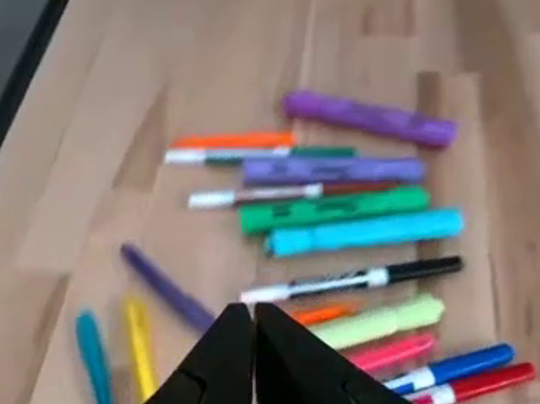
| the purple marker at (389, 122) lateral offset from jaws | 4.8 in to the right. |
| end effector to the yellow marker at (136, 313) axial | 7.6 in. |
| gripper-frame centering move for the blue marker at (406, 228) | 4.6 in to the right, then 2.1 in down. |
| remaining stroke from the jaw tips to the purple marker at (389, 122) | 10.8 in. |
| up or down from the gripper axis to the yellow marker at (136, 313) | Down. |
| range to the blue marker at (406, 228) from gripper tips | 9.6 in. |
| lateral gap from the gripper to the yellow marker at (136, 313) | 2.1 in to the left. |
